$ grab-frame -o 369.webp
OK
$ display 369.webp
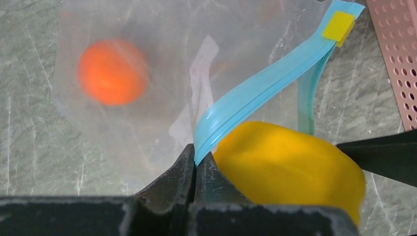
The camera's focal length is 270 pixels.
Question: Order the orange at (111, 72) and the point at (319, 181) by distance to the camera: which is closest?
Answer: Looks like the point at (319, 181).

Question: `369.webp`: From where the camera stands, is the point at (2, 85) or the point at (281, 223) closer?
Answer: The point at (281, 223), I think.

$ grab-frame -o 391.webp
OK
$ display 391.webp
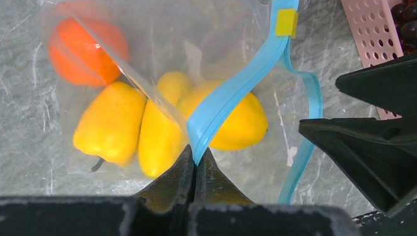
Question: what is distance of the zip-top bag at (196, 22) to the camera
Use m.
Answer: Depth: 0.320 m.

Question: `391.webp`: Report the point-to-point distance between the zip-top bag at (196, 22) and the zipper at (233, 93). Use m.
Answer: The distance is about 0.229 m.

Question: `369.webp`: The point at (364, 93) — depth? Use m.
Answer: It's 0.341 m away.

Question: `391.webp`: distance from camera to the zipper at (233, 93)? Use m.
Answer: The camera is 0.117 m from the zipper at (233, 93).

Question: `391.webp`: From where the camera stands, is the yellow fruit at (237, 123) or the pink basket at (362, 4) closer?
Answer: Going with the yellow fruit.

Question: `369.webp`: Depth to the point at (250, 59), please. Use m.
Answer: It's roughly 0.339 m from the lens.

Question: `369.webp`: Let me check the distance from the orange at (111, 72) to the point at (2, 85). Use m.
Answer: Around 0.192 m.

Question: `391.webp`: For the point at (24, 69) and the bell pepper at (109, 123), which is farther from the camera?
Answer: The point at (24, 69), by depth.

